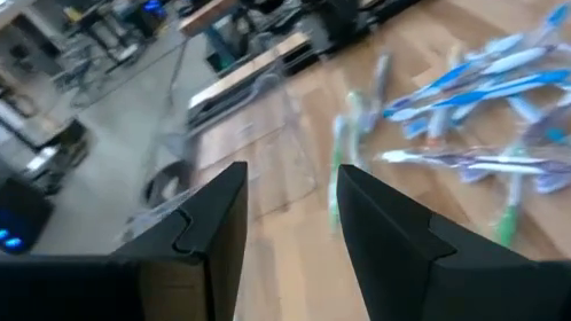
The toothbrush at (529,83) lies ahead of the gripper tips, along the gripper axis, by 280 mm.
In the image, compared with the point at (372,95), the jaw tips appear lower.
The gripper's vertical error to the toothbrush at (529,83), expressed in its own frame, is 38 mm down.
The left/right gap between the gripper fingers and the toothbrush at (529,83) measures 265 mm right.
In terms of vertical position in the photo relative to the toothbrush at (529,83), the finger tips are further down.
